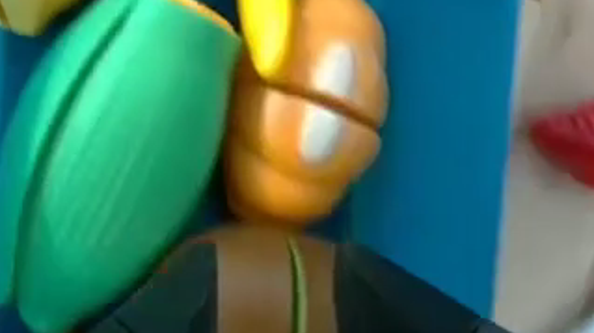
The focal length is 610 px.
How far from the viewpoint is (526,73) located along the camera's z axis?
20.5 centimetres

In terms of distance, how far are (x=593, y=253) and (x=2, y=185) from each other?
0.19 m

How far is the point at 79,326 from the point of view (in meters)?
0.15

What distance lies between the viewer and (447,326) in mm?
75

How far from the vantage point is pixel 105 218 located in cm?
13.6

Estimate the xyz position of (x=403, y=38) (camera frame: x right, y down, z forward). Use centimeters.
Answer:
(2.9, -3.6, 17.3)

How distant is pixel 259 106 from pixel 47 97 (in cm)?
5.3

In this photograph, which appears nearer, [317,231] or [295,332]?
[295,332]

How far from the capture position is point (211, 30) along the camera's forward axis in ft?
0.46

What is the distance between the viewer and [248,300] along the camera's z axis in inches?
5.47

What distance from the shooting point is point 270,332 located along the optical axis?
0.14 meters

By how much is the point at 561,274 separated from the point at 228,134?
0.406 ft

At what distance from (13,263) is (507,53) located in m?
0.12

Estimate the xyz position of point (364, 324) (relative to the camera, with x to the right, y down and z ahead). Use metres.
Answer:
(0.010, 0.023, 0.090)

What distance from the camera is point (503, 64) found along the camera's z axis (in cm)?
13.3

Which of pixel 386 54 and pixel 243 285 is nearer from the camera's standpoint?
pixel 243 285

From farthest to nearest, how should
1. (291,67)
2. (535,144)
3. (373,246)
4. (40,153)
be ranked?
(535,144) → (373,246) → (291,67) → (40,153)

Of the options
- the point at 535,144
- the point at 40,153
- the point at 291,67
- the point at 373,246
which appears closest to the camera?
the point at 40,153

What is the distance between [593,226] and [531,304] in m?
0.03

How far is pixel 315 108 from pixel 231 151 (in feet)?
0.09

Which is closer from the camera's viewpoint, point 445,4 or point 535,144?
point 445,4

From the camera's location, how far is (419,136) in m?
0.16

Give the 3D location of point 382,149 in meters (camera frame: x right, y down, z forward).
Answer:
(0.024, -0.005, 0.177)
